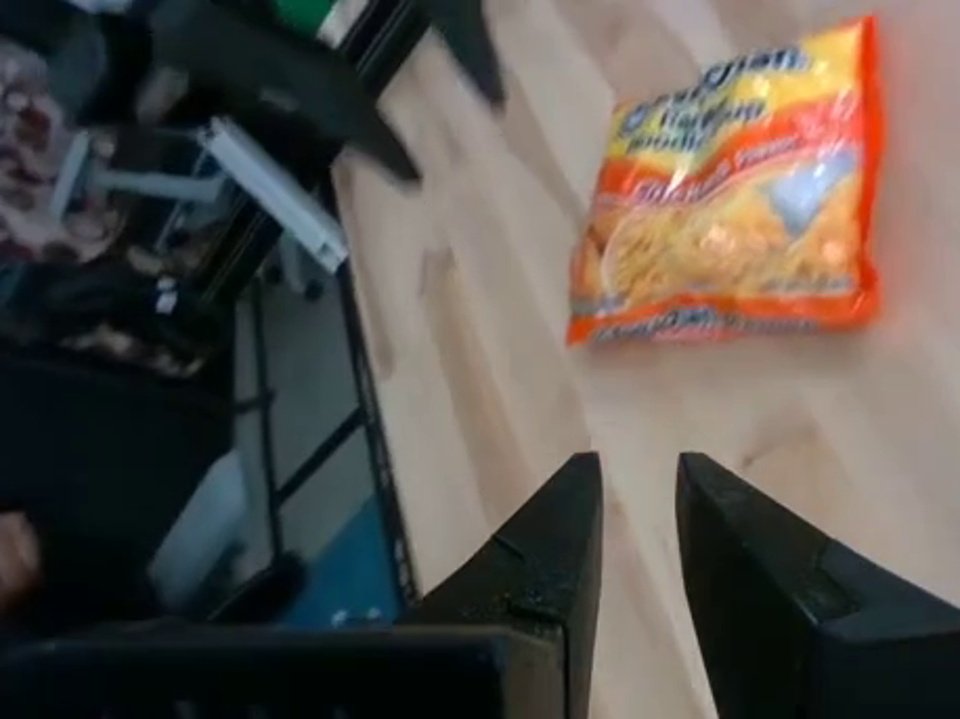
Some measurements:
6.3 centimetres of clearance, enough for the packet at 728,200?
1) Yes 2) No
2) No
